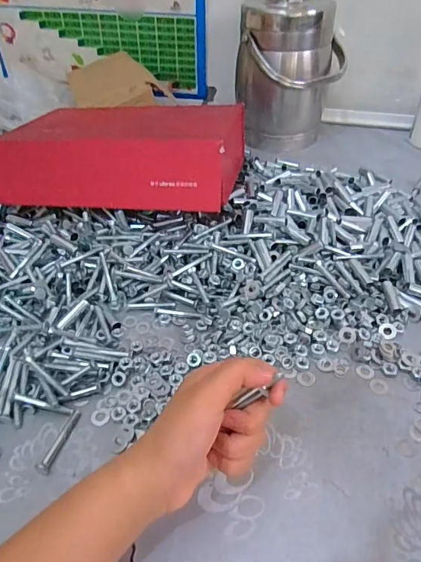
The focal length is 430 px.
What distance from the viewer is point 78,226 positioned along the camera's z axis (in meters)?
0.527

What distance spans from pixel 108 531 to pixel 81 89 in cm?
74.9

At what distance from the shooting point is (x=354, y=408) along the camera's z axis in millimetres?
374

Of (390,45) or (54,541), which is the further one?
(390,45)

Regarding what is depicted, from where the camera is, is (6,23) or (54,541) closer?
(54,541)

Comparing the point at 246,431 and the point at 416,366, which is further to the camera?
the point at 416,366

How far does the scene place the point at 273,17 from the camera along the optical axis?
0.650 meters

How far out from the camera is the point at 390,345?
0.419 meters

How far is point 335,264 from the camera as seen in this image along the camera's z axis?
480 mm

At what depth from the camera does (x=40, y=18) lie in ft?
2.807

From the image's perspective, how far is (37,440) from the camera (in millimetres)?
360

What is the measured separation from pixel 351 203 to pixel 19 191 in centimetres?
44.2

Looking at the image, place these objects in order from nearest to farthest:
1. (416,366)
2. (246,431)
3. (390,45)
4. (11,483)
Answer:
(246,431) < (11,483) < (416,366) < (390,45)

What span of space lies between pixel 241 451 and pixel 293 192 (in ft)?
1.254

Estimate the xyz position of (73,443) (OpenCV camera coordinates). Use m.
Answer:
(-0.113, 0.134, 0.356)

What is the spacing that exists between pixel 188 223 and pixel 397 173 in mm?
366

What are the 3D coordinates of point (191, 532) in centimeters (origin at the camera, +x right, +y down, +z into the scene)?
(-1.3, 17.6, 30.2)

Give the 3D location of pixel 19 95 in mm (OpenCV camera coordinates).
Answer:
(-326, -317, 723)

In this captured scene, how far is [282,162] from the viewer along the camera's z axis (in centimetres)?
68.5

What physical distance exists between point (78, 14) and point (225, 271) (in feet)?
2.244

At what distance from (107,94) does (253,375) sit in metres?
0.647

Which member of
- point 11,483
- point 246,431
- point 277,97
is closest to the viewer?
point 246,431

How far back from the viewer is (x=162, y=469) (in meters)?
0.249
